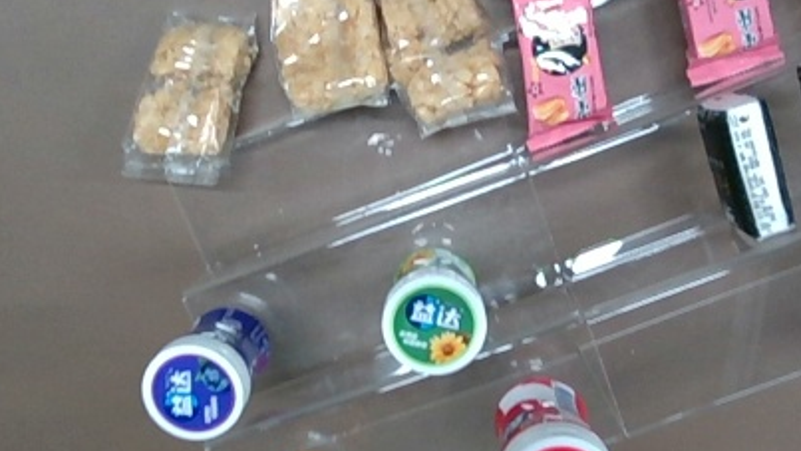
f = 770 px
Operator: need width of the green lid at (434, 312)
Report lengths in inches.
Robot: 2.2 inches
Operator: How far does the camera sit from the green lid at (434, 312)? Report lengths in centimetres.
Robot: 40.1 centimetres
